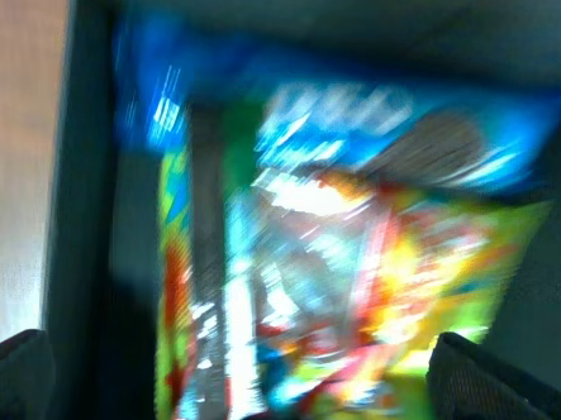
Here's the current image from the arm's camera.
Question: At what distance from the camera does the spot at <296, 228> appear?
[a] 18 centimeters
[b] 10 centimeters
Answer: [a] 18 centimeters

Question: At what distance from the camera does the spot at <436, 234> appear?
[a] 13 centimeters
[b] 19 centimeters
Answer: [b] 19 centimeters

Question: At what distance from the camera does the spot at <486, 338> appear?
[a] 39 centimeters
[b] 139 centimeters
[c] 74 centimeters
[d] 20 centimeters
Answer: [d] 20 centimeters

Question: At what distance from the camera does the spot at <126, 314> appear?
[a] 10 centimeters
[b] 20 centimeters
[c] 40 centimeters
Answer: [b] 20 centimeters

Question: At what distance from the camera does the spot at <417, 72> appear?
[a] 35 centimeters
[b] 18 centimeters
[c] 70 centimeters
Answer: [b] 18 centimeters

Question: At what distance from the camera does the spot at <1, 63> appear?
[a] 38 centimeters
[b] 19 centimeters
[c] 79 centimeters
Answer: [b] 19 centimeters

